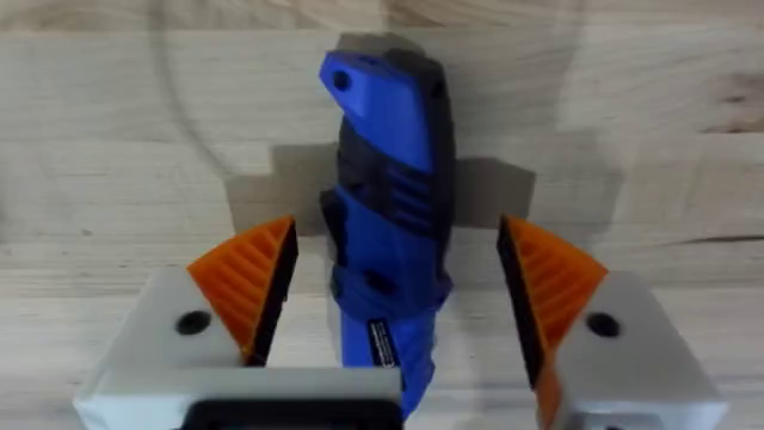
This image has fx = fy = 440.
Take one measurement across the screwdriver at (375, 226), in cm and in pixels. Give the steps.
True span ≈ 5.1 cm
Edges: (327, 227), (452, 226)
Span in the image = √((452 - 327)² + (227 - 226)²) = 125 px
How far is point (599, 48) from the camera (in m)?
0.172
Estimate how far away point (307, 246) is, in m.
0.221
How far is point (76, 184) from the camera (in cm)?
20.0
